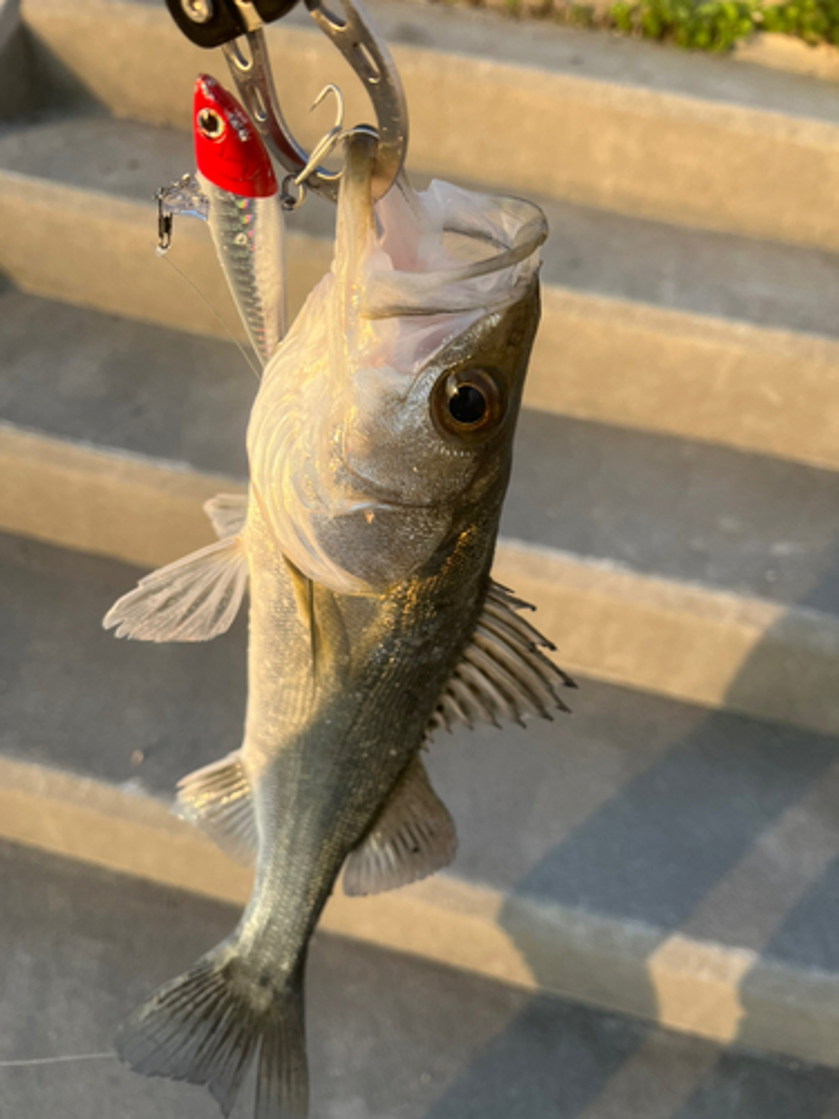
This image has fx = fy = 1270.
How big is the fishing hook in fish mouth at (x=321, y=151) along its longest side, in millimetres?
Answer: 28 millimetres
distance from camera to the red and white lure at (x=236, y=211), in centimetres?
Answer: 31.2 centimetres
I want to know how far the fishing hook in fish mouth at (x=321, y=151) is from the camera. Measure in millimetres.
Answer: 287 millimetres
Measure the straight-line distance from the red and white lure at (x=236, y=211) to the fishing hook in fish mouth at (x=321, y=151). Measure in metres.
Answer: 0.035 metres
